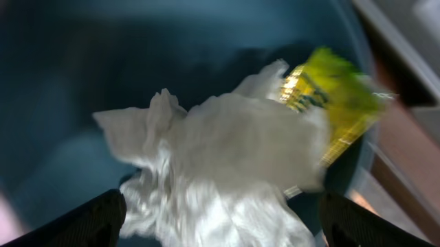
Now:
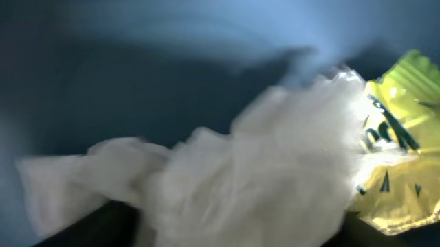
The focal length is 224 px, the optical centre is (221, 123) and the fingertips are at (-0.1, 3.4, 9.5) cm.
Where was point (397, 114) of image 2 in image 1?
[319, 83]
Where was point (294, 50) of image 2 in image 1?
[254, 45]
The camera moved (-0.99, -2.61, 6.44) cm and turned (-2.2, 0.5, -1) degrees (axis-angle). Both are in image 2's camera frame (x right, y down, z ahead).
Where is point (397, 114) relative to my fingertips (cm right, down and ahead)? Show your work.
Same point in image 1: (319, 83)
Lens distortion: small
Without the rotation = (319, 83) rotated by (2.2, -0.5, 1) degrees = (318, 76)
Shift in x = 318 - 397 = -79 px
Pixels from centre = 318 - 221 = 97 px
Depth = (focal length * move right - pixels from centre * move ahead) / shift = (224 * (-0.99) - 97 * 6.44) / (-79) = (-221.76 - 624.68) / (-79) = -846.44 / (-79) = 10.7 cm
Right of the camera = (x - centre x) * depth / focal length = (397 - 221) * 10.7 / 224 = 8.4 cm
Down from the camera = (y - centre y) * depth / focal length = (114 - 123) * 10.7 / 224 = -0.4 cm
From the fingertips = (right, down, depth) - fingertips = (8.4, -0.4, 10.7) - (-0.1, 3.4, 9.5) = (8.5, -3.8, 1.2) cm
Would the fingertips close on that exact spot? no
